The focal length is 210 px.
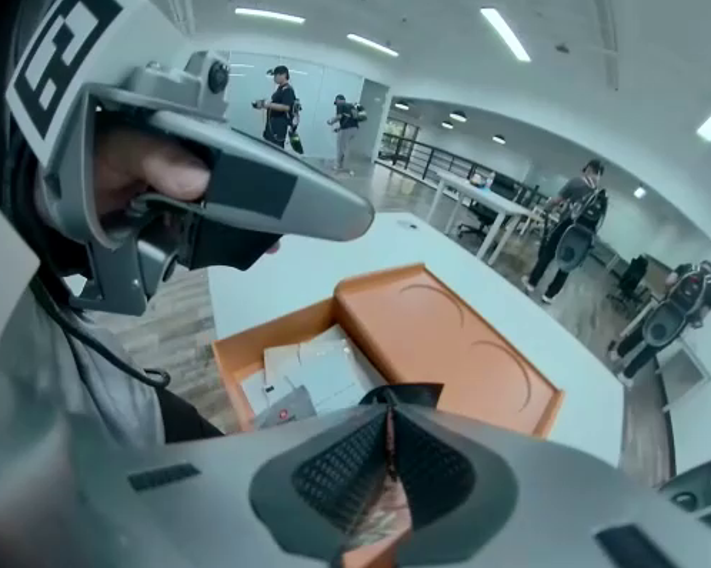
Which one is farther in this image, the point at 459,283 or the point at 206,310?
the point at 206,310

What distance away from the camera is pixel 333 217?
0.10m

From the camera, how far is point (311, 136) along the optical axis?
465.9cm

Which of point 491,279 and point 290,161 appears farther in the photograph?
point 491,279

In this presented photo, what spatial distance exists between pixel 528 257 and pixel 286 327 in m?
3.80

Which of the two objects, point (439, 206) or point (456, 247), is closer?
point (456, 247)

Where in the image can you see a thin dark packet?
[394, 396]

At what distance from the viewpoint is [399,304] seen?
227 millimetres

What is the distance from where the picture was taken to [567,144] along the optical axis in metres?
2.46

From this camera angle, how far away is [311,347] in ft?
0.72

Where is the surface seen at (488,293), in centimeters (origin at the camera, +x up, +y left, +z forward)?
(-1.7, -28.7, 40.9)

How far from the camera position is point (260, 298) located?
301mm

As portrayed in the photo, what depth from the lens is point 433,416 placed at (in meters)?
0.09

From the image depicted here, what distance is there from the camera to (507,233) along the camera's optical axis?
196.8cm

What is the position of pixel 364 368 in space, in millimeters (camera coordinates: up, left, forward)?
(-85, -8, 208)

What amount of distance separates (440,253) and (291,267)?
0.35m

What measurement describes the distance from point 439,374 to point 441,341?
0.125ft

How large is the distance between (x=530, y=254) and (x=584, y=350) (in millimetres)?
3554
